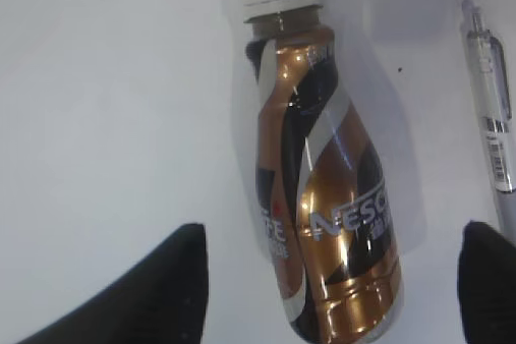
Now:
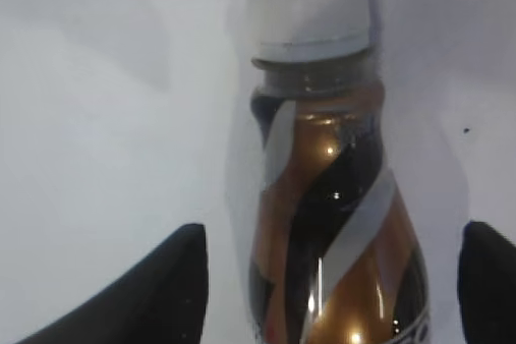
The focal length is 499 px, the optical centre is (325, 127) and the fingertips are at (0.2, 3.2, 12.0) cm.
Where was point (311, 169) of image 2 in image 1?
[290, 84]
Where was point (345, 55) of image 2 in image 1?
[304, 6]
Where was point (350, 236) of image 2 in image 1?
[321, 128]
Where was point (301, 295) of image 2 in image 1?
[293, 173]
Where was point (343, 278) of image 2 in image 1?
[319, 158]
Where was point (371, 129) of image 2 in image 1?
[327, 57]
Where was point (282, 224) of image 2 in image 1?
[275, 126]
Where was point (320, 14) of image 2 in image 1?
out of view
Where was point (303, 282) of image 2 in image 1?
[294, 164]
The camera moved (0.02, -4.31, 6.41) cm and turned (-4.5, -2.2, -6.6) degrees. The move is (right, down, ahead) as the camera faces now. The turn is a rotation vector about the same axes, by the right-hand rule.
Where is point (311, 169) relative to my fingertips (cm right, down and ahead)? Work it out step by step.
Same point in image 1: (290, 84)
Lens distortion: small
Corrected for the turn = (290, 84) rotated by (4.5, 2.2, 6.6) degrees = (316, 42)
Disparity in y = 42 - 169 = -127 px
Pixels from centre = 42 - 127 = -85 px
Depth = (focal length * move down - pixels from centre * move ahead) / disparity = (499 * (-4.31) - (-85) * 6.41) / (-127) = (-2150.69 - (-544.85)) / (-127) = -1605.84 / (-127) = 12.6 cm
Right of the camera = (x - centre x) * depth / focal length = (311 - 325) * 12.6 / 499 = -0.4 cm
Down from the camera = (y - centre y) * depth / focal length = (169 - 127) * 12.6 / 499 = 1.1 cm
Offset = (right, down, depth) - fingertips = (-0.4, 1.1, 12.6) - (0.2, 3.2, 12.0) = (-0.6, -2.1, 0.6) cm
Is that point where the fingertips would close? maybe
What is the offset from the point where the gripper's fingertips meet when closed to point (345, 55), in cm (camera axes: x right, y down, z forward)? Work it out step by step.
Same point in image 1: (304, 6)
Lens distortion: small
Corrected for the turn = (304, 6) rotated by (4.5, 2.2, 6.6) degrees = (340, -37)
Disparity in y = -37 - 55 = -92 px
Pixels from centre = -37 - 127 = -164 px
Depth = (focal length * move down - pixels from centre * move ahead) / disparity = (499 * (-4.31) - (-164) * 6.41) / (-92) = (-2150.69 - (-1051.24)) / (-92) = -1099.45 / (-92) = 12.0 cm
Right of the camera = (x - centre x) * depth / focal length = (345 - 325) * 12.0 / 499 = 0.5 cm
Down from the camera = (y - centre y) * depth / focal length = (55 - 127) * 12.0 / 499 = -1.7 cm
Offset = (right, down, depth) - fingertips = (0.5, -1.7, 12.0) - (0.2, 3.2, 12.0) = (0.3, -4.9, 0.0) cm
Is that point where the fingertips would close? no
